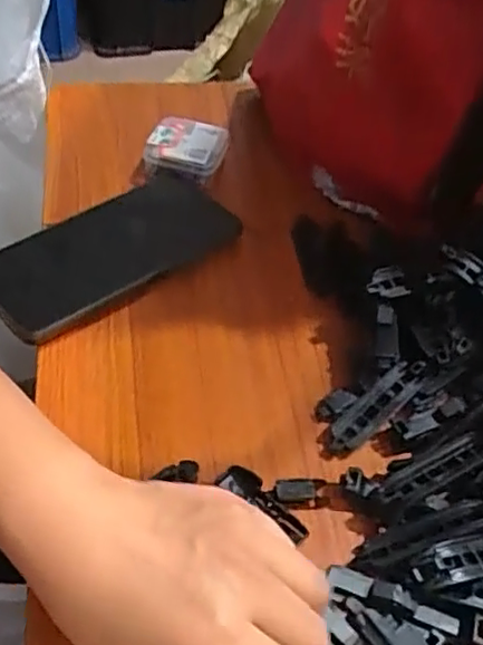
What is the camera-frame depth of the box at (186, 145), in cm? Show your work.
Opposite edges: (147, 138), (223, 157)
Physical span parallel to the image plane ≈ 5.8 cm
Apparent span = √((223 − 147)² + (157 − 138)²) = 78 px
Focal length ≈ 680 px
Depth = focal length × physical span ÷ apparent span = 680 × 5.8 ÷ 78 = 50.6 cm
